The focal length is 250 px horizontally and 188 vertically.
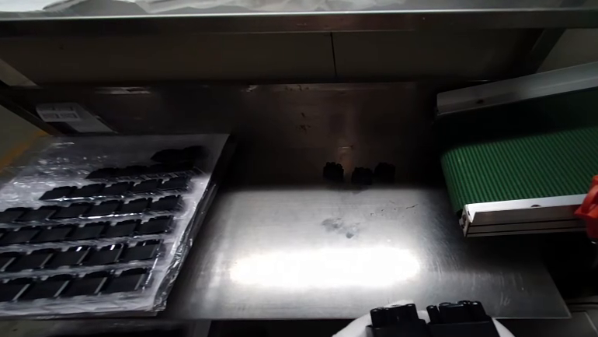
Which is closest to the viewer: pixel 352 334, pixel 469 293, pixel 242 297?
pixel 352 334

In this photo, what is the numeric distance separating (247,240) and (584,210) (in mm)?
562

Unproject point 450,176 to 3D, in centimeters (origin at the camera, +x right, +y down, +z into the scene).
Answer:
(27.7, 1.5, 41.5)

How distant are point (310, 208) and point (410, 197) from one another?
9.54 inches

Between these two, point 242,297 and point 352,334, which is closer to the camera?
point 352,334

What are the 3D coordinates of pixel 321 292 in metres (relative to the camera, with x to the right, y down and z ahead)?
(0.036, 0.297, 0.407)

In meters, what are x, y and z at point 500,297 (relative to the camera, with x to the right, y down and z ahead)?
(0.354, 0.299, 0.328)

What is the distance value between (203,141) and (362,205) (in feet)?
1.48

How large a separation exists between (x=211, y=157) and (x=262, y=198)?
0.588 feet

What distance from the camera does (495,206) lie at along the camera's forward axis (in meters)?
0.30

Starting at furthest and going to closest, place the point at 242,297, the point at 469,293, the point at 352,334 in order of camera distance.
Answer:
the point at 242,297, the point at 469,293, the point at 352,334

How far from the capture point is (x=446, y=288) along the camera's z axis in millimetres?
360

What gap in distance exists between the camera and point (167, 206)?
553 millimetres

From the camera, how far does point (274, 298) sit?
0.42 meters

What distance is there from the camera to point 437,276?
38.2 centimetres

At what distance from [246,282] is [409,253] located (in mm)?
327

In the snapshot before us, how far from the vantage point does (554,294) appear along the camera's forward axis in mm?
316

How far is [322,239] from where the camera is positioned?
1.650ft

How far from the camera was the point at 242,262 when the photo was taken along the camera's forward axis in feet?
1.65

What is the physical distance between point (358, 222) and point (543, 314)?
1.341 feet

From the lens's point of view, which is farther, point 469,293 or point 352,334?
point 469,293

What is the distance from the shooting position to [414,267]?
40.4 cm
